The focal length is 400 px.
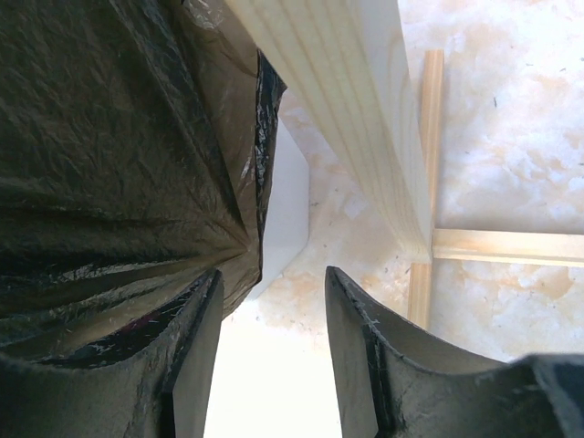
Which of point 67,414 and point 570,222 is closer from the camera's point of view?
point 67,414

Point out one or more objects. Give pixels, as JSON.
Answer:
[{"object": "bag", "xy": [61, 136]}]

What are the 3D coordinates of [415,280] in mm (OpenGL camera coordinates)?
(78, -39, -249)

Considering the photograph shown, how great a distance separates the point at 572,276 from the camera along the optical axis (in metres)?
0.236

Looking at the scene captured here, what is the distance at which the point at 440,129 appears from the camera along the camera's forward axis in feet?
0.928

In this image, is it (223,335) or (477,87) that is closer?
(477,87)

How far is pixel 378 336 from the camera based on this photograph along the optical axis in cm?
8.3

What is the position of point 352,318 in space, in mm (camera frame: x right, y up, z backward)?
(15, -24, -96)

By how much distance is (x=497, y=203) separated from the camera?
260 mm

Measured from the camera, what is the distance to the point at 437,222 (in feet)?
0.888

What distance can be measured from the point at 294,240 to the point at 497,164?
0.146 meters

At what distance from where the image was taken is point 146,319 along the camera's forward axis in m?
0.093

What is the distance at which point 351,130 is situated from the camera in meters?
0.080

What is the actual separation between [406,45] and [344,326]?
268 millimetres

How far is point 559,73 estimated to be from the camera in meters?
0.262

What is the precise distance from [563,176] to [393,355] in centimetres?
23.9

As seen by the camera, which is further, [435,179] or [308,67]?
[435,179]

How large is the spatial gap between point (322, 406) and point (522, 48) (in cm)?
28.4
